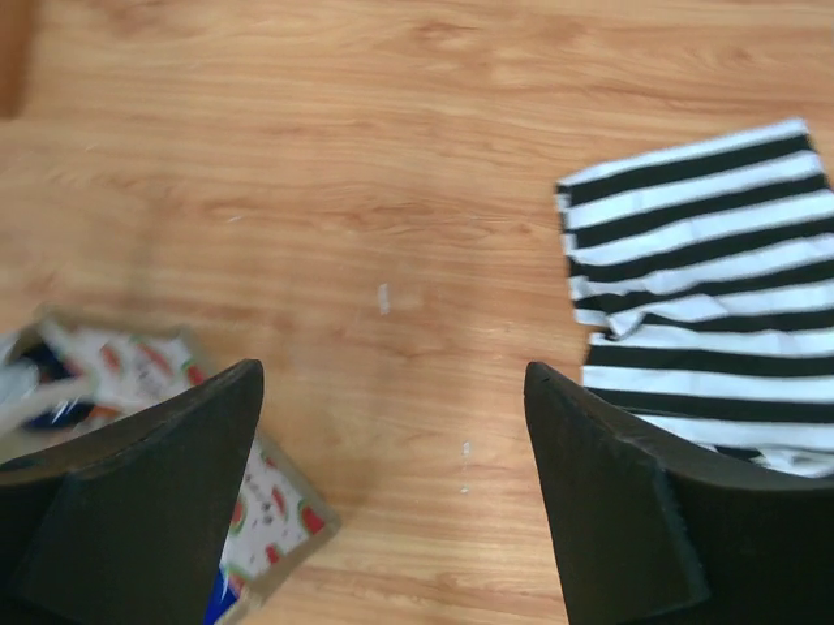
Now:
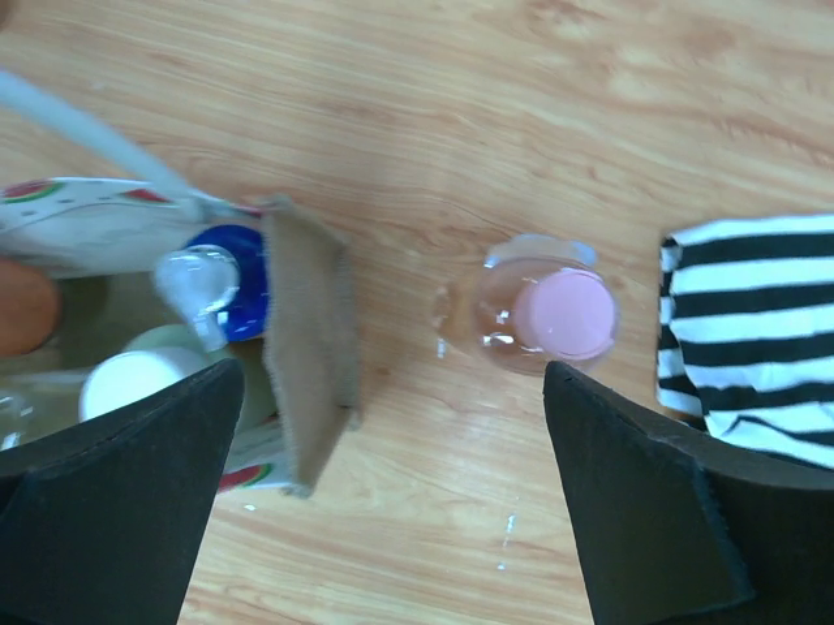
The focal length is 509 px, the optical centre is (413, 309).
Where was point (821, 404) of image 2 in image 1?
[712, 297]
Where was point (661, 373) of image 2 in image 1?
[574, 296]
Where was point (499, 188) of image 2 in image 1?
[414, 170]
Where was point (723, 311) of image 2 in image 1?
[616, 236]
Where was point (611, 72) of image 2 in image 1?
[491, 68]
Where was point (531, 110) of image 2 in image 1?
[430, 107]
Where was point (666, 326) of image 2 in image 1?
[572, 256]
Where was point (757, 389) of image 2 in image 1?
[654, 293]
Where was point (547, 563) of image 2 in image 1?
[504, 480]
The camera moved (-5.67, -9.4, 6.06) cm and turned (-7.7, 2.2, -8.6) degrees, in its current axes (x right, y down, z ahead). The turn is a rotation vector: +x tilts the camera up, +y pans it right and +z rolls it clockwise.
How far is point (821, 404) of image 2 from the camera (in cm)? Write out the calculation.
Match in image 1: (712, 297)
Lens distortion: small
Without the rotation = (712, 297) rotated by (7.7, -2.2, 8.6) degrees = (692, 272)
Shift in y = 272 − 404 = -132 px
Pixels from centre = 272 − 309 = -37 px
Depth = (focal length × move down − pixels from centre × move ahead) / shift = (509 × (-9.4) − (-37) × 6.06) / (-132) = (-4784.6 − (-224.22)) / (-132) = -4560.38 / (-132) = 34.5 cm
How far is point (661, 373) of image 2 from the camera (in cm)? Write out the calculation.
Match in image 1: (574, 296)
Lens distortion: small
Without the rotation = (574, 296) rotated by (7.7, -2.2, 8.6) degrees = (559, 251)
Shift in y = 251 − 373 = -122 px
Pixels from centre = 251 − 309 = -58 px
Depth = (focal length × move down − pixels from centre × move ahead) / shift = (509 × (-9.4) − (-58) × 6.06) / (-122) = (-4784.6 − (-351.48)) / (-122) = -4433.12 / (-122) = 36.3 cm
